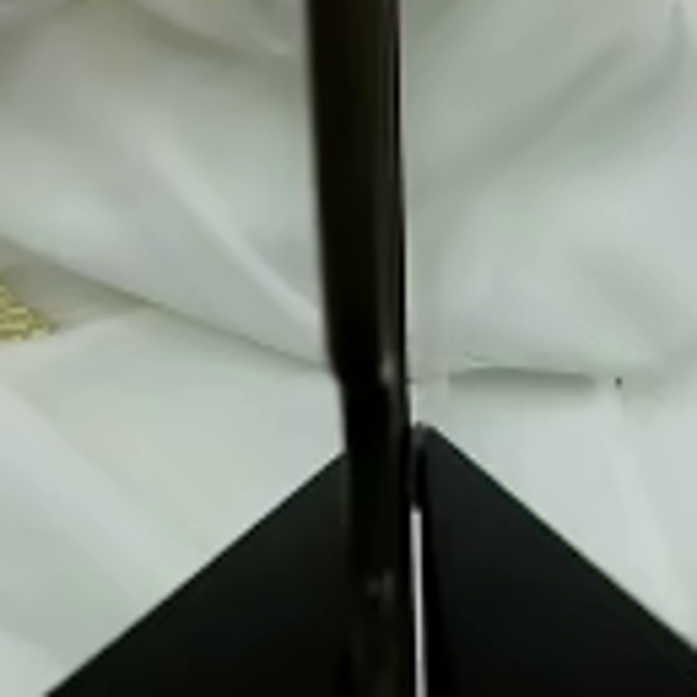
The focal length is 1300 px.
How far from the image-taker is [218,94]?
25.7 centimetres

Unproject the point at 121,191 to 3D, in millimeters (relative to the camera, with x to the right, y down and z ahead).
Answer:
(-44, -30, 250)

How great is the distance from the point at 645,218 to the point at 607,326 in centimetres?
2.6

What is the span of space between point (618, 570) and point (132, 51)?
0.163 meters

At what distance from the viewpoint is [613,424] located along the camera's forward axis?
0.309m

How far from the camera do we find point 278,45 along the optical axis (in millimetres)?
256

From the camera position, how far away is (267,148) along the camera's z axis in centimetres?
25.7

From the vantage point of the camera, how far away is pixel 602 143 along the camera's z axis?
10.83 inches

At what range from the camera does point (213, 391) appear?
0.873 feet

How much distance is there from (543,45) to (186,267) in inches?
3.25

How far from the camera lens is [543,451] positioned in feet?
0.985

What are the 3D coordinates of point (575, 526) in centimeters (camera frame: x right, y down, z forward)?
(5.3, 4.1, 30.3)

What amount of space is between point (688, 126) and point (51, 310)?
0.147 meters

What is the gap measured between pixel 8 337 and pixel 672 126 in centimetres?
15.0

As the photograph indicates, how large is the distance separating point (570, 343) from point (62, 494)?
4.55 inches

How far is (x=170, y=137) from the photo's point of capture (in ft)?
0.831

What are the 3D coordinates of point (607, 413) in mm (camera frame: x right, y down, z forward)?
(61, 15, 308)

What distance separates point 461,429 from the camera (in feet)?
0.958
